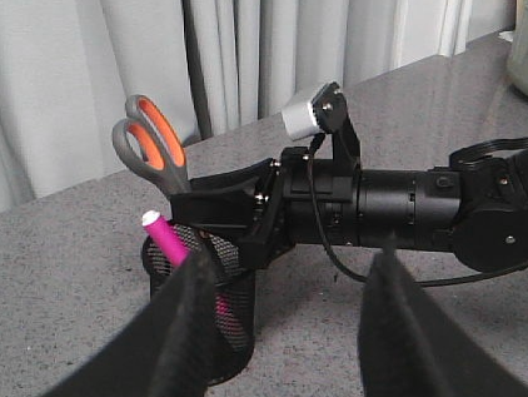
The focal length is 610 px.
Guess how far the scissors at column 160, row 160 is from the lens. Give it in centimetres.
43.8cm
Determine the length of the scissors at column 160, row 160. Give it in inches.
2.8in
